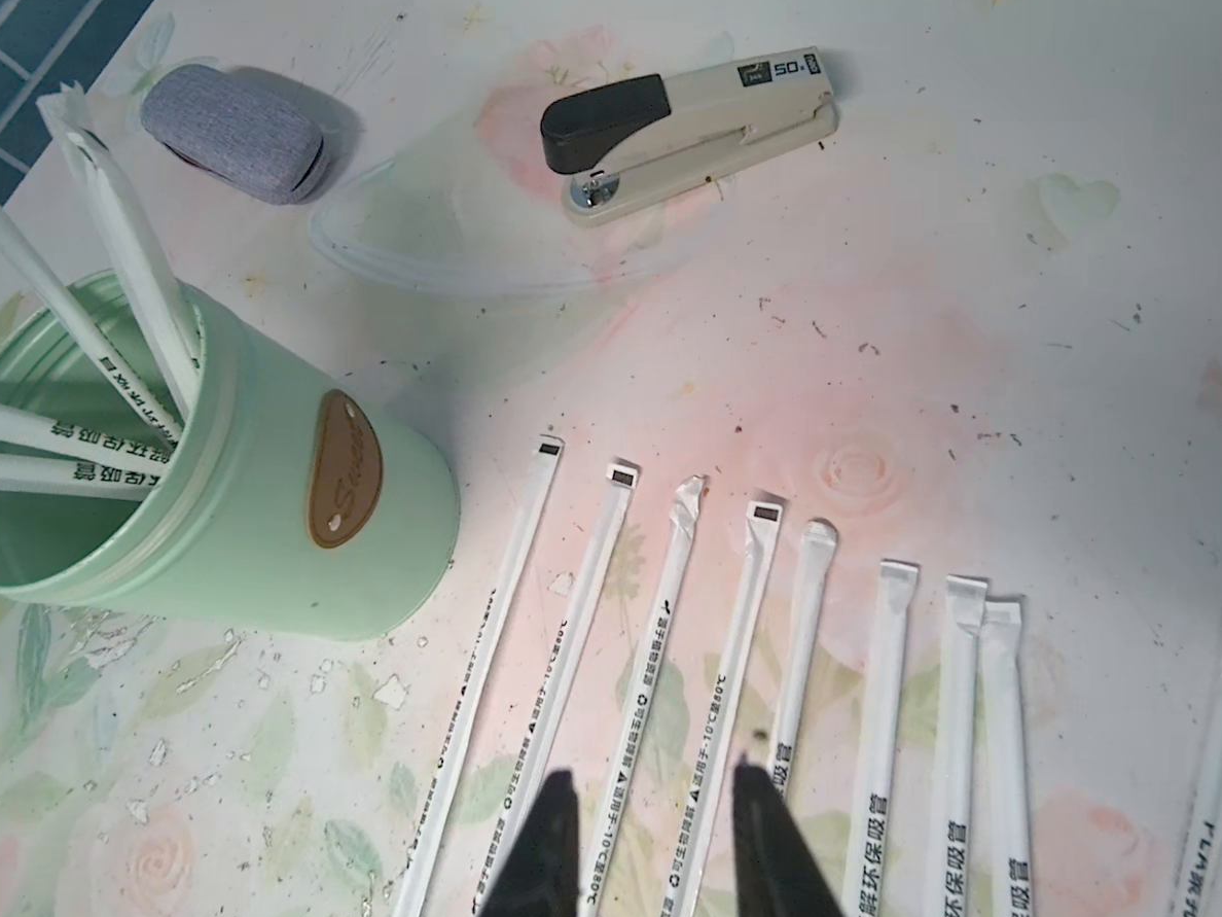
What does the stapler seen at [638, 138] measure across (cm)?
5.6 centimeters or so.
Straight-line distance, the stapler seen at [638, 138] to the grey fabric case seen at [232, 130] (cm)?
About 28.7 centimeters apart.
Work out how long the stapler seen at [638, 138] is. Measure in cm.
Maybe 14.5 centimeters.
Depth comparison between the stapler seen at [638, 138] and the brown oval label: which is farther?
That would be the stapler.
